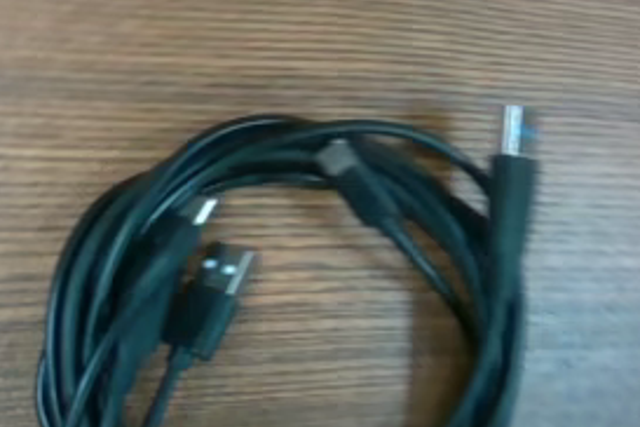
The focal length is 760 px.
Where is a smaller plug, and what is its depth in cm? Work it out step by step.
Location: (202, 310)
Edges: (183, 351), (234, 248)
Size in the image = √((234 - 183)² + (351 - 248)²) = 115 px
Physical size ≈ 2.8 cm
Depth = focal length · physical size / size in the image = 760 · 2.8 / 115 = 18.5 cm
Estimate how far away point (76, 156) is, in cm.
18.3
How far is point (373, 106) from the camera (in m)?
0.204
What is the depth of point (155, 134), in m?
0.188
